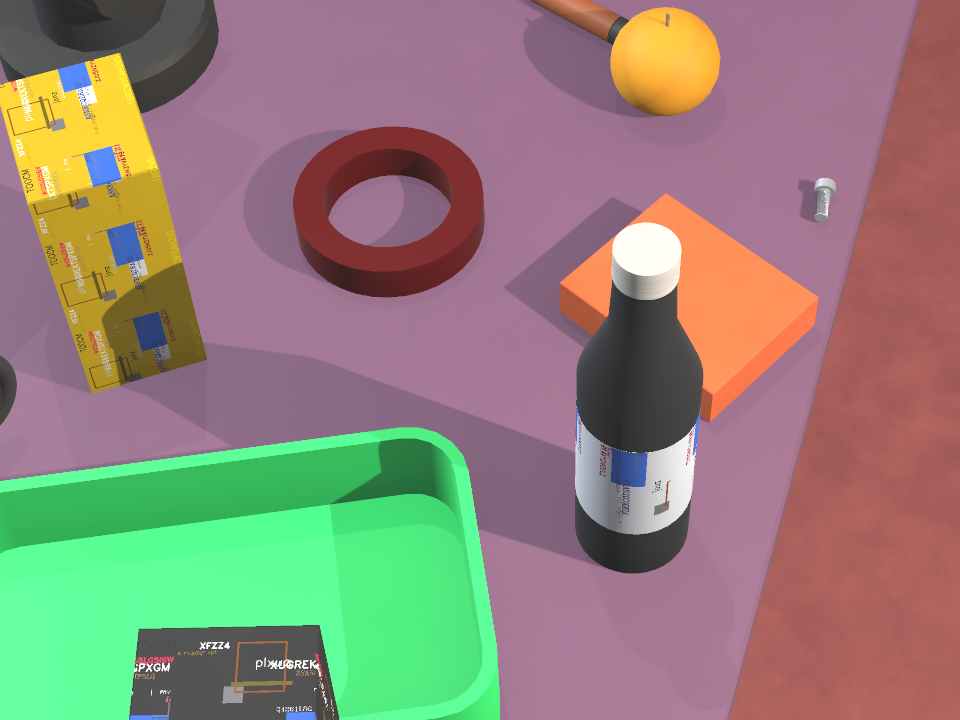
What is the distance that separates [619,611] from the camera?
39.47 inches

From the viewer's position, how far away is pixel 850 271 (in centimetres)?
207.0

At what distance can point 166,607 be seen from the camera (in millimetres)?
1010

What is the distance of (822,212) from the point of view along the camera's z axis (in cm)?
114.1

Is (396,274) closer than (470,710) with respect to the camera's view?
No

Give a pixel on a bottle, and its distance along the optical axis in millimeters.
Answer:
(637,412), 900 millimeters

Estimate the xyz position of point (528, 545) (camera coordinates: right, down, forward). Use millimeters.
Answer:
(26, 98, 1027)

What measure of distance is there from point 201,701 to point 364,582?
264 millimetres

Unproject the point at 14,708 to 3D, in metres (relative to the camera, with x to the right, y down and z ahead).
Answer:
(-0.234, 0.175, 0.979)

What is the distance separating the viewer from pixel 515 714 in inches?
38.22

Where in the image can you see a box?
[103, 220]

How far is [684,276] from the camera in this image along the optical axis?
109.4 cm

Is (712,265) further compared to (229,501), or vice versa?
(712,265)

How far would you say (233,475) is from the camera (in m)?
1.01

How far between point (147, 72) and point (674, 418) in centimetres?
46.0

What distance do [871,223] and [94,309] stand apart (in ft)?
4.09

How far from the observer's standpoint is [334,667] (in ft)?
3.23

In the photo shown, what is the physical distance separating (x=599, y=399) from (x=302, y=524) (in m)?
0.21

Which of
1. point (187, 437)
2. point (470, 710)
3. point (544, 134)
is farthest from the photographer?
point (544, 134)
